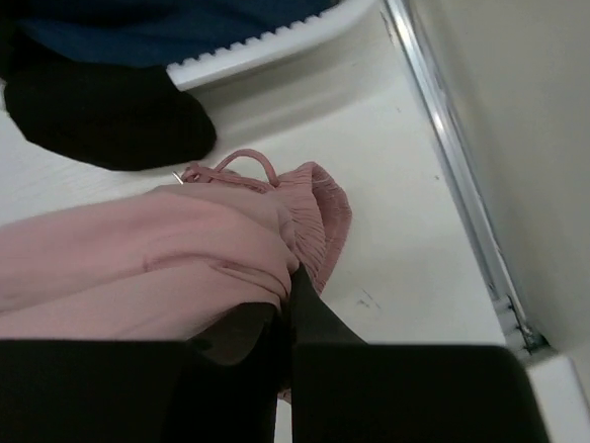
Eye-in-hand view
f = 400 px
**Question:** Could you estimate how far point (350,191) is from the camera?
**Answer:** 0.449 m

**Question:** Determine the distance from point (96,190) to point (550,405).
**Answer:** 0.598 m

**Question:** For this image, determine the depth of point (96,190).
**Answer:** 0.427 m

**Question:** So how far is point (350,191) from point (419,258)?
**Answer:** 0.114 m

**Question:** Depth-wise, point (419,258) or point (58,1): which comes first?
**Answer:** point (58,1)

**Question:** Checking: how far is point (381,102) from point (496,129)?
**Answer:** 0.128 m

